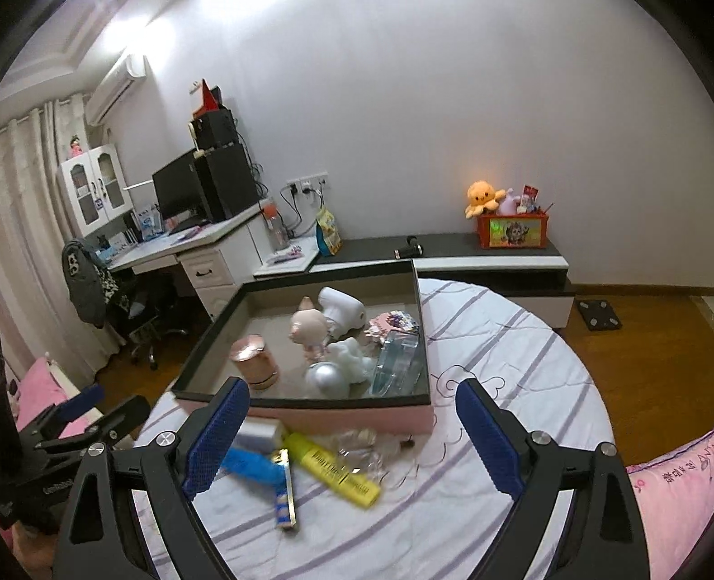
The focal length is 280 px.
Prompt: Say how far point (495,113) is from point (561,330). [inches] Roughly is fine.
Response: ~43 inches

Prompt: Which is closer to the camera if you compare point (495,113) and point (229,140)?
Response: Point (495,113)

Prompt: Would point (485,444) be more than 6 inches from the camera in this shot? (Y/N)
Response: N

Prompt: Compare the depth of point (561,330) and point (279,521); which is closer to the camera?
Response: Point (279,521)

Prompt: What is the true 3D distance from point (229,140) to point (485,444)? [inches] Roughly is fine.
Response: ~61 inches

Prompt: Find the distance between point (325,525) and the camera. [inches] Roughly is fine.
Response: ~6 inches

Prompt: Distance of point (323,109) from the lens? [inches] Roughly is fine.
Response: ~46 inches

